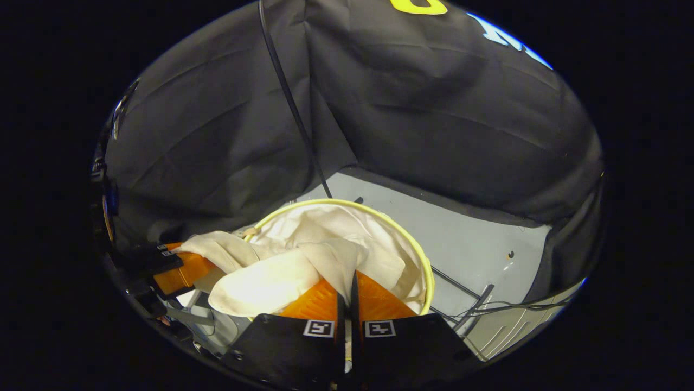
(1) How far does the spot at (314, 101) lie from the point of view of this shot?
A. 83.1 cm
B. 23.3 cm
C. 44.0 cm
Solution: A. 83.1 cm
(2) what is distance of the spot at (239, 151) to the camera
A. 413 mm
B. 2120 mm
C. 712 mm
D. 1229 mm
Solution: C. 712 mm
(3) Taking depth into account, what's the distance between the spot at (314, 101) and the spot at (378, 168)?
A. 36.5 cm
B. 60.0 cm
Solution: B. 60.0 cm
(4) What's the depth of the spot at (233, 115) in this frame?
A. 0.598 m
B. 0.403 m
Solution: A. 0.598 m
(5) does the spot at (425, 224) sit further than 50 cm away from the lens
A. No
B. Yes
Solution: B. Yes
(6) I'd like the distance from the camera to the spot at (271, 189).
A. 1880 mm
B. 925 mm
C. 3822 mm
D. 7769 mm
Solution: B. 925 mm
